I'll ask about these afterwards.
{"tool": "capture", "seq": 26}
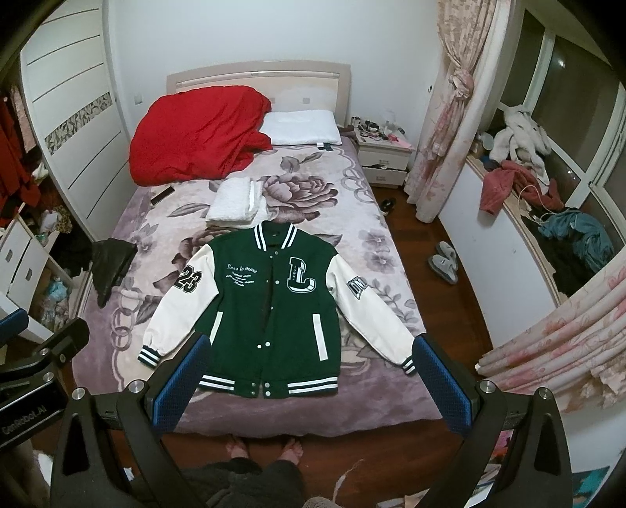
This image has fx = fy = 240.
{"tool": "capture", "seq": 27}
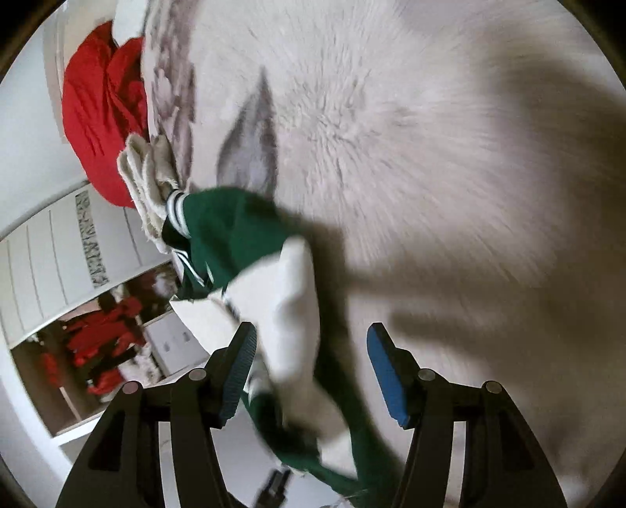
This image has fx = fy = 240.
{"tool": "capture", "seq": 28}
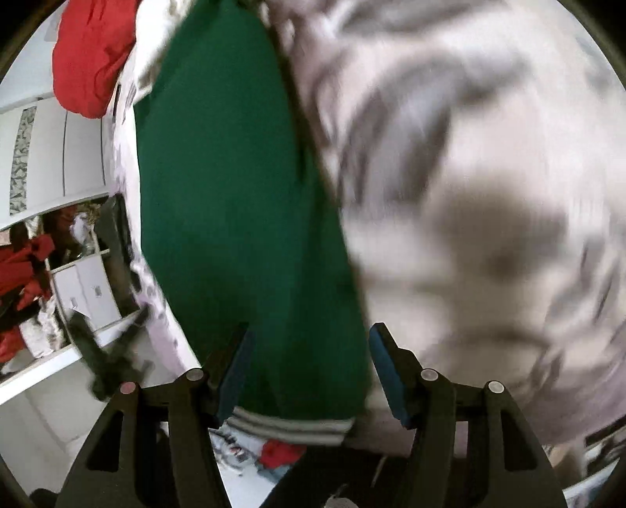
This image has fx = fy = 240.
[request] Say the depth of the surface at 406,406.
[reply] 6.5 cm
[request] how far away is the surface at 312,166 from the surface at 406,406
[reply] 16.9 cm
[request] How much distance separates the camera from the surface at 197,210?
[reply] 23.6 cm
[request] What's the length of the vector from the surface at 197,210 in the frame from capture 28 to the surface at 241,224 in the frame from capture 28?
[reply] 6.7 cm
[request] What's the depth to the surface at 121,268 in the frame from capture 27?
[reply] 115.7 cm
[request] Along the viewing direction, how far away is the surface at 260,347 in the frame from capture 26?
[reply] 63.3 cm
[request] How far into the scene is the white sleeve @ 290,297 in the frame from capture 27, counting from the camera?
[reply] 13.4 cm
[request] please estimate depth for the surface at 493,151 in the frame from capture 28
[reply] 11.0 cm
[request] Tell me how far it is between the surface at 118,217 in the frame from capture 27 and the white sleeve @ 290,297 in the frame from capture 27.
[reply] 166.0 cm
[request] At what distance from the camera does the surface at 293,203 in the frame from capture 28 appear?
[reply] 19.1 cm
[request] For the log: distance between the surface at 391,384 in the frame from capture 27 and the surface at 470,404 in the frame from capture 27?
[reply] 2.9 cm
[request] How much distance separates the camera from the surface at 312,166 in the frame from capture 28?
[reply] 17.8 cm
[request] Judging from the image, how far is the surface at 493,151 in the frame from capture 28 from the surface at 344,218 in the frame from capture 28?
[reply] 11.9 cm
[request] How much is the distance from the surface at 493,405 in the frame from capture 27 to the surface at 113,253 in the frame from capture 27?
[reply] 170.4 cm
